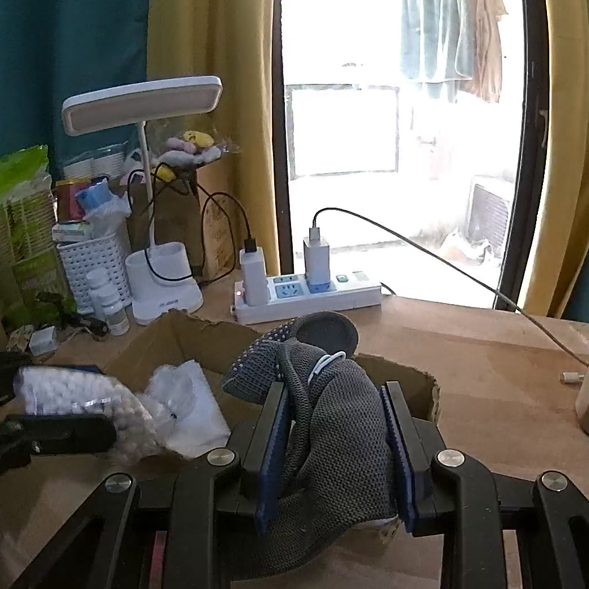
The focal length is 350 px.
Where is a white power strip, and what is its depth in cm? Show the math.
Position in the image: (349, 290)
Opposite edges: (233, 304), (380, 284)
Size in the image = √((380 - 233)² + (304 - 284)²) = 148 px
Real size ≈ 18.6 cm
Distance = focal length · real size / size in the image = 350 · 18.6 / 148 = 44.0 cm
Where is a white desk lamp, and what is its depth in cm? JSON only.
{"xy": [173, 288], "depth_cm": 45.9}
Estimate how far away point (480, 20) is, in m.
1.057
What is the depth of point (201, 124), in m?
0.485
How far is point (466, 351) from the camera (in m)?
0.367
